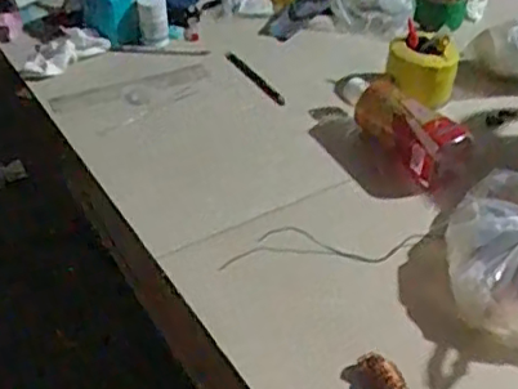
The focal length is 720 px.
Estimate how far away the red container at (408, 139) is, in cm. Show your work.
Opposite edges: (369, 84), (455, 169)
Real size: about 13.9 cm
Apparent size = sqrt((455 - 369)^2 + (169 - 84)^2) = 121 px
Distance from the camera = focal length * real size / apparent size = 720 * 13.9 / 121 = 82.7 cm
